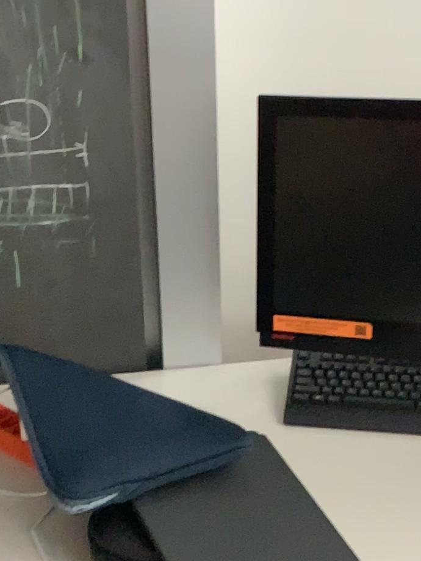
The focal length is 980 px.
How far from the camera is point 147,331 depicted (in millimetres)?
1614

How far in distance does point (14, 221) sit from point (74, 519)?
1.57ft

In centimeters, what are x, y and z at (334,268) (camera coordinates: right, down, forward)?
(19, -2, 146)

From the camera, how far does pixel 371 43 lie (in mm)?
1704

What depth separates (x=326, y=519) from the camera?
49.2 inches

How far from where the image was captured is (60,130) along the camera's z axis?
1.44 meters

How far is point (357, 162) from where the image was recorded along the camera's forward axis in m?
1.39

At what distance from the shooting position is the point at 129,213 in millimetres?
1518

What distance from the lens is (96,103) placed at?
4.70 ft

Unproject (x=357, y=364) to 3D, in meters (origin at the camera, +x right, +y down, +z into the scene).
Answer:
(0.23, 0.13, 1.52)

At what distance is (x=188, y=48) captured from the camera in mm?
1417

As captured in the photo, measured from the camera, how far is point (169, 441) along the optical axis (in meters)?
1.23

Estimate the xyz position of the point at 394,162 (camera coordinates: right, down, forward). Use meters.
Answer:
(0.26, -0.17, 1.37)
